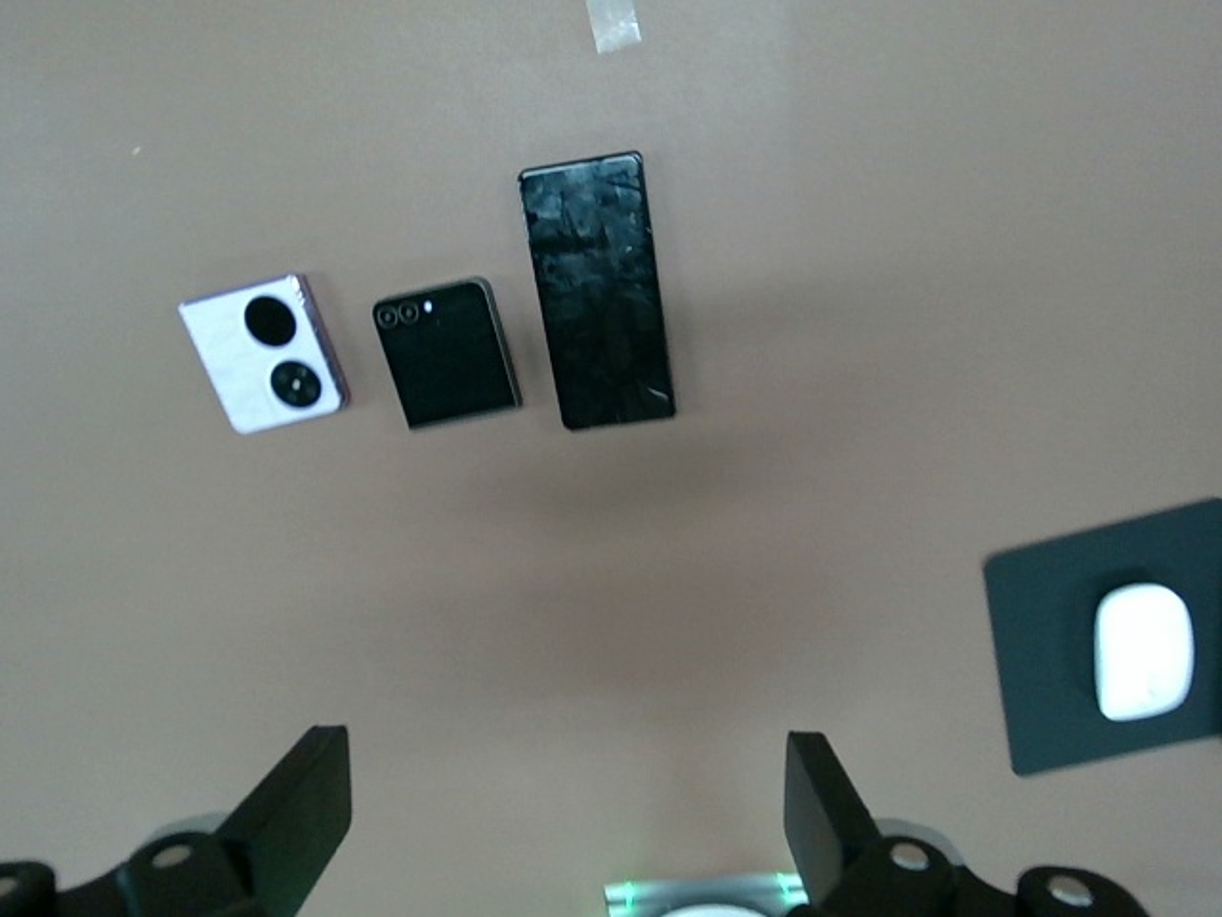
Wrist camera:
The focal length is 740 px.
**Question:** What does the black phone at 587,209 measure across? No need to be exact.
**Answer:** Around 0.07 m

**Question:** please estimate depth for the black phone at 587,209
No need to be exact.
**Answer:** Around 0.42 m

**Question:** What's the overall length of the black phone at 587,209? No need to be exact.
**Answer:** Around 0.15 m

